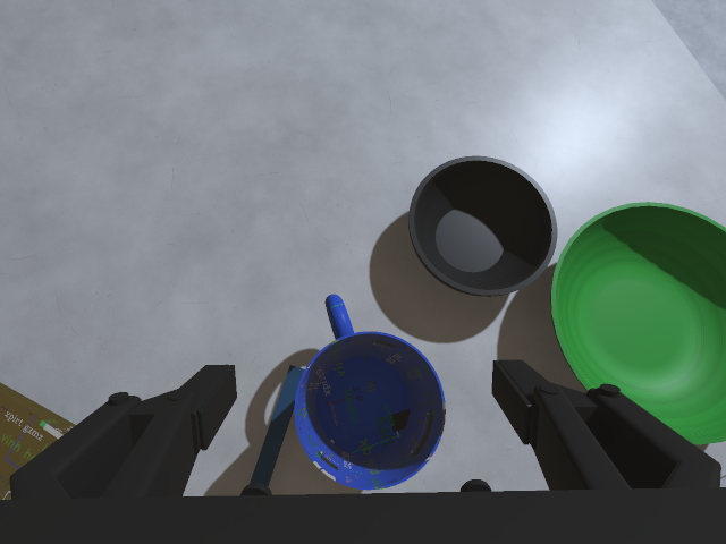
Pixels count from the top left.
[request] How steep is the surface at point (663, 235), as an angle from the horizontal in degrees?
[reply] 46 degrees
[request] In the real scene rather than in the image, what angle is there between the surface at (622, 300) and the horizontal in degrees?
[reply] 0 degrees
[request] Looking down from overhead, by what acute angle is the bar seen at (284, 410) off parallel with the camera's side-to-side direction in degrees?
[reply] 73 degrees
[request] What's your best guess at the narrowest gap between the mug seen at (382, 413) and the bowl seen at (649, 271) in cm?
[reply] 9.3 centimetres
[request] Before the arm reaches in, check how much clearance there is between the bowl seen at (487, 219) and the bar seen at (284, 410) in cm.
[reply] 10.8 centimetres
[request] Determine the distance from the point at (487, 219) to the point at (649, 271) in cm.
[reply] 12.8 centimetres
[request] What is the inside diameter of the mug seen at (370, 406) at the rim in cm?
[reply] 7.1 centimetres
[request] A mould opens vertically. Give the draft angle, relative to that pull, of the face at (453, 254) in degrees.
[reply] 90 degrees
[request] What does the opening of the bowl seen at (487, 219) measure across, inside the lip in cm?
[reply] 9.6 centimetres
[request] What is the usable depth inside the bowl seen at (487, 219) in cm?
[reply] 3.3 centimetres
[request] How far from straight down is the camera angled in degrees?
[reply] 16 degrees
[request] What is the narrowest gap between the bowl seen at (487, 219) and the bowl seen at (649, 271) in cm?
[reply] 0.4 centimetres
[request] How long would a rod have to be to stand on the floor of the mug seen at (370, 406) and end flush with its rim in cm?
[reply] 8.2 centimetres
